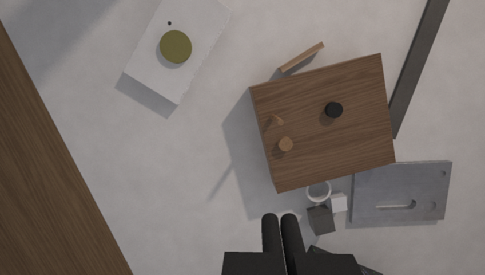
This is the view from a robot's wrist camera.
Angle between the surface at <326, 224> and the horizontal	0 deg
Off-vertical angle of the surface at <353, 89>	90 deg
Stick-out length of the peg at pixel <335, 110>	0.4 in
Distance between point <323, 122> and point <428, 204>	10.4 in
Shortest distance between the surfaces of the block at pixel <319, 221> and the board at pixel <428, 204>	1.5 in
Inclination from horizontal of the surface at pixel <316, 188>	1 deg
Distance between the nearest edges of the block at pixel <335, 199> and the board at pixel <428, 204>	0.6 in
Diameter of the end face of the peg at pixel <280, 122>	0.3 in
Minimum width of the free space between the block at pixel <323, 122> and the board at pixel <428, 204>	0.2 in
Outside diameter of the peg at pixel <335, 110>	0.9 in
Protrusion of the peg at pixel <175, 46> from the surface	0.3 in
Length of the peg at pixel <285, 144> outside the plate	0.4 in
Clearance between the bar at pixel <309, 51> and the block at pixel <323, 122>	0.3 in
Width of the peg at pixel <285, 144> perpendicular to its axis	0.8 in
